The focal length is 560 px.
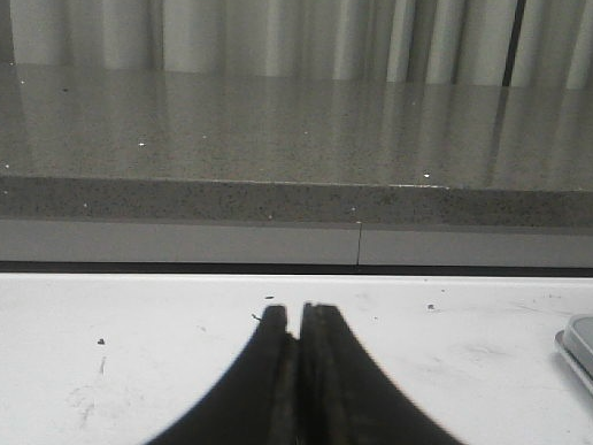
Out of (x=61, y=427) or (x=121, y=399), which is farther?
(x=121, y=399)

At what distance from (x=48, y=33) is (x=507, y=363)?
966mm

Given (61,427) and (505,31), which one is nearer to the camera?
(61,427)

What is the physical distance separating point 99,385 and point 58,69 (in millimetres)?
809

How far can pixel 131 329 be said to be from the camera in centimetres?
45.7

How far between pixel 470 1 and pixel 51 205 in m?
0.907

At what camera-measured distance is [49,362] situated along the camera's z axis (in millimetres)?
414

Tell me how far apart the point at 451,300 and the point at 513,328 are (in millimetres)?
59

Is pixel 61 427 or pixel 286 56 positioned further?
pixel 286 56

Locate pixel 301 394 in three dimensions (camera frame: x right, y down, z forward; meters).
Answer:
(0.001, 0.031, 0.102)

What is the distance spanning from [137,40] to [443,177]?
2.409 ft

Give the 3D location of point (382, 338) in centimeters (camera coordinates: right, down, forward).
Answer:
(7.0, 9.5, 45.9)

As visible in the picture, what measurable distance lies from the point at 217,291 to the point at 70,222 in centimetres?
15.0

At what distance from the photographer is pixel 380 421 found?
76 millimetres

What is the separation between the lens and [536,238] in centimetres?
56.3

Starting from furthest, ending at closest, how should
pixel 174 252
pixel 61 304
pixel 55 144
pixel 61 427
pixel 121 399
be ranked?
pixel 55 144 → pixel 174 252 → pixel 61 304 → pixel 121 399 → pixel 61 427

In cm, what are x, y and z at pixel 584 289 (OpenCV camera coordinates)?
(28.3, 6.5, 55.5)

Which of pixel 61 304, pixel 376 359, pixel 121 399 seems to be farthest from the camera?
pixel 61 304

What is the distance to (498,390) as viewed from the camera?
0.406 m

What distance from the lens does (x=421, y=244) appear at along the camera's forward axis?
0.559 m

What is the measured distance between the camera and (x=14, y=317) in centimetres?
46.5

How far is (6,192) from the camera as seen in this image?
1.660 feet

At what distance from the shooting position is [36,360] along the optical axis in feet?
1.361
